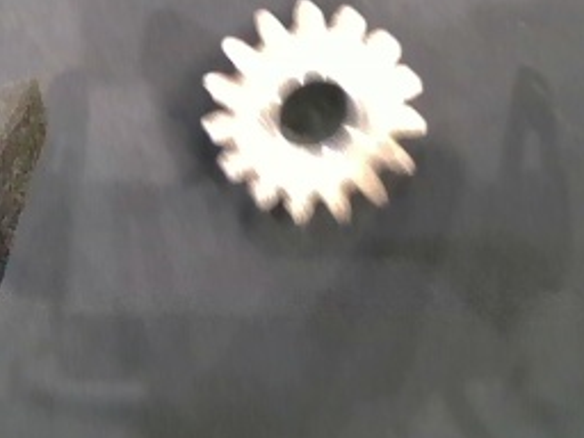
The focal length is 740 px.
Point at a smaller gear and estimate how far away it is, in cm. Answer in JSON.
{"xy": [309, 124], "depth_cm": 14.8}
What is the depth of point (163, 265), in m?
0.17
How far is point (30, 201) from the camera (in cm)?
17.3
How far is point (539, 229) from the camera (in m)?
0.17
